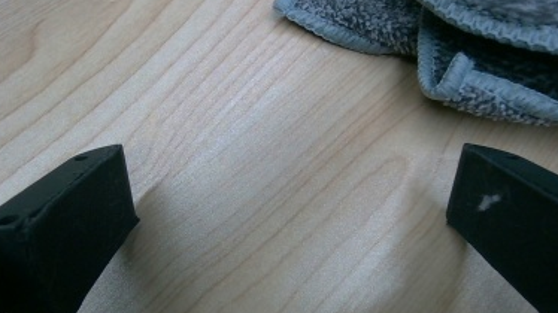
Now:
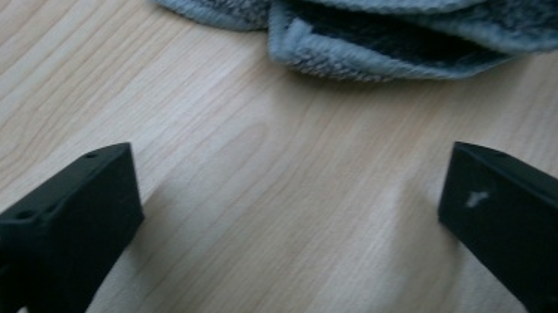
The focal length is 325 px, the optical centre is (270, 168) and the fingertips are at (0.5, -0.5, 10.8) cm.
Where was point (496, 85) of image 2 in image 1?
out of view
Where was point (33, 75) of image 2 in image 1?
[157, 84]
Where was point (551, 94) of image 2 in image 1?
out of view
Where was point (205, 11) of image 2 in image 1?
[337, 30]
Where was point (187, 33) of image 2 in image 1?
[314, 51]
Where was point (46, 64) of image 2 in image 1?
[169, 75]
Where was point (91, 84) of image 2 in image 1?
[218, 98]
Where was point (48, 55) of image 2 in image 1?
[170, 66]
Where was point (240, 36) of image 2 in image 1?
[370, 59]
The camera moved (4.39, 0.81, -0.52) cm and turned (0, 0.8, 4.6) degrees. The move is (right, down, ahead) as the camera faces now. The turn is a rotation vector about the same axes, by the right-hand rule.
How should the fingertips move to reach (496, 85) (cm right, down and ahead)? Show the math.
Same point in image 1: out of view, so can't triangulate
Estimated depth ≈ 11.6 cm
Right of the camera = (x − centre x) × depth ÷ focal length = (496 − 270) × 11.6 ÷ 325 = 8.1 cm
Down from the camera = (y − centre y) × depth ÷ focal length = (85 − 168) × 11.6 ÷ 325 = -3.0 cm
Offset = (right, down, depth) − fingertips = (8.1, -3.0, 11.6) − (0.5, -0.5, 10.8) = (7.6, -2.5, 0.8) cm
Between the fingers? no
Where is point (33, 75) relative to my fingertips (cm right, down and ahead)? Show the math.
Same point in image 1: (157, 84)
Lens distortion: small
Corrected for the turn = (157, 84) rotated by (0, -0.8, -4.6) degrees = (145, 93)
Parallax in x = 145 − 33 = 112 px
Pixels from centre = 145 − 270 = -125 px
Depth = (focal length × move right − pixels from centre × move ahead) ÷ parallax = (325 × 4.39 − (-125) × (-0.52)) ÷ 112 = (1426.75 − 65) ÷ 112 = 1361.75 ÷ 112 = 12.2 cm
Right of the camera = (x − centre x) × depth ÷ focal length = (33 − 270) × 12.2 ÷ 325 = -8.9 cm
Down from the camera = (y − centre y) × depth ÷ focal length = (75 − 168) × 12.2 ÷ 325 = -3.5 cm
Offset = (right, down, depth) − fingertips = (-8.9, -3.5, 12.2) − (0.5, -0.5, 10.8) = (-9.4, -3.0, 1.4) cm
Between the fingers? no
